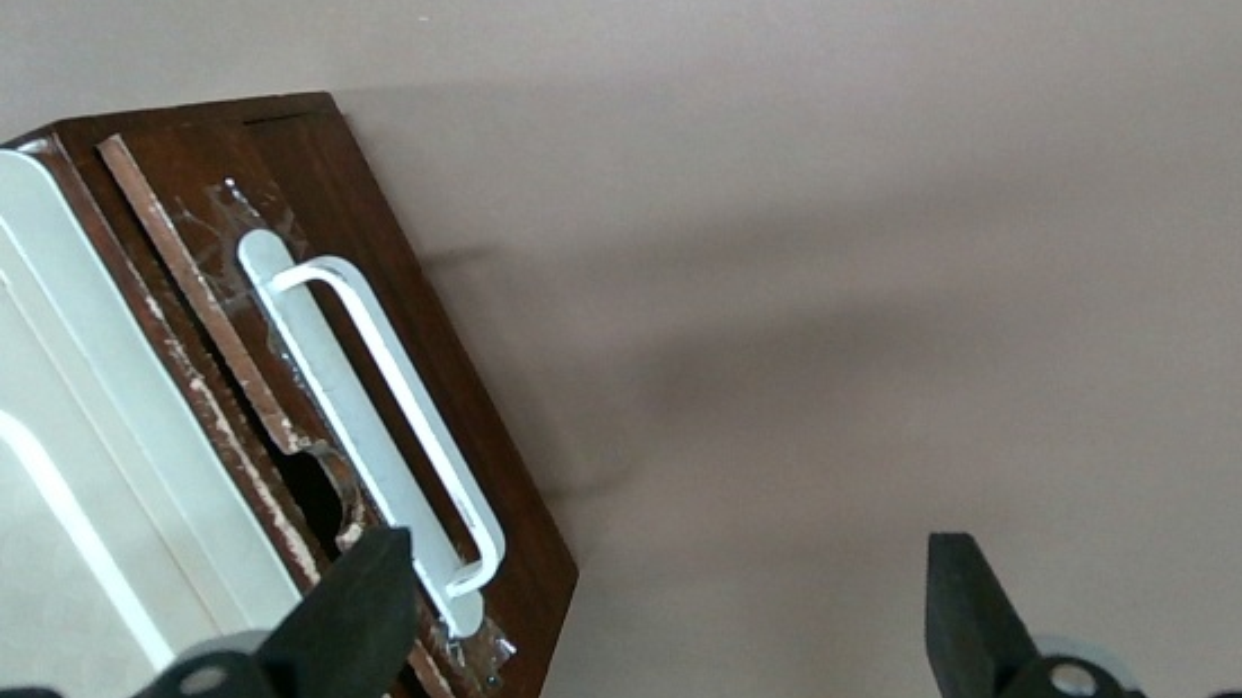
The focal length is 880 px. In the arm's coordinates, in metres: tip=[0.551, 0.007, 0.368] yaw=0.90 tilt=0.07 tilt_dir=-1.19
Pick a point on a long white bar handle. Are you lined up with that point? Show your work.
Long white bar handle: pixel (454, 582)
Where the gripper would land: (726, 162)
Offset right in the picture ≈ -0.126 m
Offset up in the picture ≈ -0.173 m
Picture right, in the arm's axes = (cos(yaw), sin(yaw)) = (cos(0.90), sin(0.90)) = (0.622, 0.783)
Picture up, in the arm's axes = (-sin(yaw), cos(yaw)) = (-0.783, 0.622)
Move = offset right × picture right + offset up × picture up = -0.126 × (0.622, 0.783) + (-0.173) × (-0.783, 0.622) = (0.057, -0.206) m
Goal = tip + move = (0.551, 0.007) + (0.057, -0.206) = (0.608, -0.199) m
Length of the move = √(0.057² + (-0.206)²) = 0.214 m
Lined up (within 0.02 m)? 0.214 ≥ 0.02, so no
